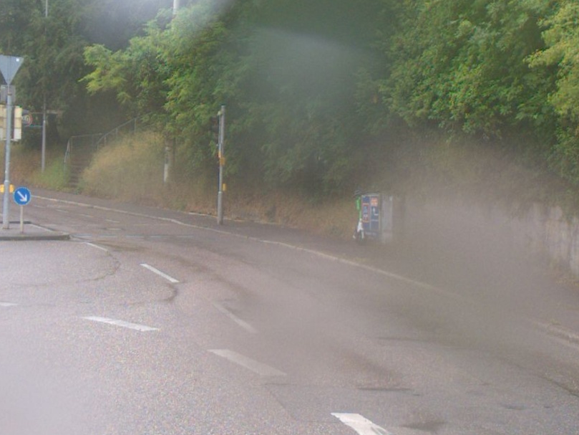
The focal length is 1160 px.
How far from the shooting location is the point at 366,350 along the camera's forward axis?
11.8 m

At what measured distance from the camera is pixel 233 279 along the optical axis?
1918cm

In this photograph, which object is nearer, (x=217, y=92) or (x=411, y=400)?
(x=411, y=400)

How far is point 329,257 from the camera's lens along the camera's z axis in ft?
78.7

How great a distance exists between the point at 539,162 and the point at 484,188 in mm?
2328

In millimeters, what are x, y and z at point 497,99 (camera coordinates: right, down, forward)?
(3667, -1997, 20816)

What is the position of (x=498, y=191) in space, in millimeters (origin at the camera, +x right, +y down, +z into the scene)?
(3932, -467, 22171)

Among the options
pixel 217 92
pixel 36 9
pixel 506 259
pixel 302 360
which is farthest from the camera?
pixel 36 9

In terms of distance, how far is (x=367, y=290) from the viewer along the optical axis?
58.9 feet

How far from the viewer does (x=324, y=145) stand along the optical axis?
107 ft

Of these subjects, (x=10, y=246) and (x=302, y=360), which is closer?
(x=302, y=360)

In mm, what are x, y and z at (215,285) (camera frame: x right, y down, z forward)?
(-1153, 1002, 17781)

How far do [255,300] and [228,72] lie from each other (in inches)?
742

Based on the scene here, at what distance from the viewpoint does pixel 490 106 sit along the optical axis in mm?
19840

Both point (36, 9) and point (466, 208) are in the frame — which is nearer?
point (466, 208)

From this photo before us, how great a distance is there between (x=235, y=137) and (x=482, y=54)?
15584 mm

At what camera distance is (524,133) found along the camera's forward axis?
20276 millimetres

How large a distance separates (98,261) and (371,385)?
12.7 meters

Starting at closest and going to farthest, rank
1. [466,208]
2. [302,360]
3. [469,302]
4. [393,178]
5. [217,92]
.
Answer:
1. [302,360]
2. [469,302]
3. [466,208]
4. [393,178]
5. [217,92]

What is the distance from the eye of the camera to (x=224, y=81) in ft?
113

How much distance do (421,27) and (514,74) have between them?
3.71 m

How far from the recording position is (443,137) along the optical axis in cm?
2406

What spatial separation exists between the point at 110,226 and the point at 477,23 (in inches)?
608
